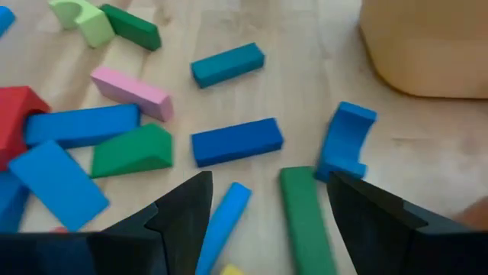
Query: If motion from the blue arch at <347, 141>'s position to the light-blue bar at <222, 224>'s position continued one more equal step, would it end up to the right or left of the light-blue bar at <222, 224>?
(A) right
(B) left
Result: B
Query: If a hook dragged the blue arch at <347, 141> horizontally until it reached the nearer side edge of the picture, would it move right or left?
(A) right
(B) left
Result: A
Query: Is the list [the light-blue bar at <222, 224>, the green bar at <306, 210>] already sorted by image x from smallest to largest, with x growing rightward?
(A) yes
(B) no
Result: A
